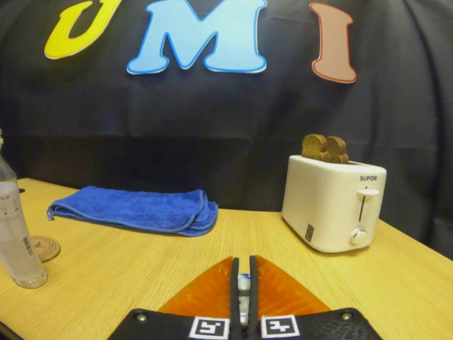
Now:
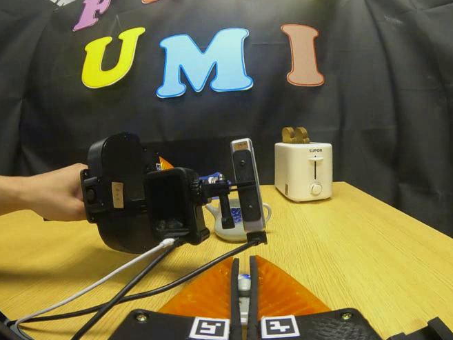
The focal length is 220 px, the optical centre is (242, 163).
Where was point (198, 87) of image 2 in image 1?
[186, 63]
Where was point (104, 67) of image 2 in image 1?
[72, 33]
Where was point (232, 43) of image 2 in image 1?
[243, 13]
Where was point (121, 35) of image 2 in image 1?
out of view
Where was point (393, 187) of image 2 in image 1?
[426, 223]
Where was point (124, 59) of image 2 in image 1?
[97, 24]
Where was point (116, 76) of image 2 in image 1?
[82, 44]
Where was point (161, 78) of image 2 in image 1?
[137, 49]
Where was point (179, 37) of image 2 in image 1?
[173, 1]
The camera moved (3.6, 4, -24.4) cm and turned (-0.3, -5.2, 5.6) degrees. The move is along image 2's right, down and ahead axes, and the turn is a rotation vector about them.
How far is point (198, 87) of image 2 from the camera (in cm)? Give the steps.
Match in image 1: (186, 63)
Lens distortion: too large to triangulate
Estimated depth ≈ 73.1 cm
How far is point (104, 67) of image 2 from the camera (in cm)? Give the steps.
Match in image 1: (72, 33)
Lens distortion: too large to triangulate
Estimated depth ≈ 70.6 cm
